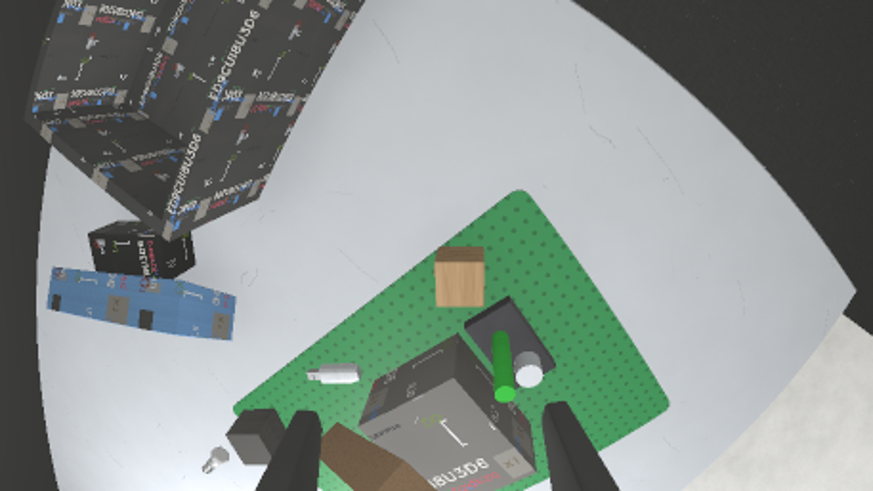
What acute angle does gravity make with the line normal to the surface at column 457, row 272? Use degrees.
Roughly 3 degrees
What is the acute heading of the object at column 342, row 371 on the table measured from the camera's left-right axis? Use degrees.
Roughly 9 degrees
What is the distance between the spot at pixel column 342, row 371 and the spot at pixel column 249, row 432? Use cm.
Roughly 11.1 centimetres
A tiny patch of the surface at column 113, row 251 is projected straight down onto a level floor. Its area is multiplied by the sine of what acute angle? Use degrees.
Roughly 90 degrees
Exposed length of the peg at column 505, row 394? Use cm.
Roughly 6.6 centimetres
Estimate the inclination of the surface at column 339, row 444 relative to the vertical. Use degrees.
Roughly 0 degrees
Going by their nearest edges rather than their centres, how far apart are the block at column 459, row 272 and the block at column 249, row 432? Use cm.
Roughly 20.0 centimetres
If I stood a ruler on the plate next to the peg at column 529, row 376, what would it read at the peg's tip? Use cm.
Roughly 1.9 centimetres
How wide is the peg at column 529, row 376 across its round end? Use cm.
Roughly 1.9 centimetres
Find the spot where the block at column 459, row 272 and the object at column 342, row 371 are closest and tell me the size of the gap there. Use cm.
Roughly 9.4 centimetres
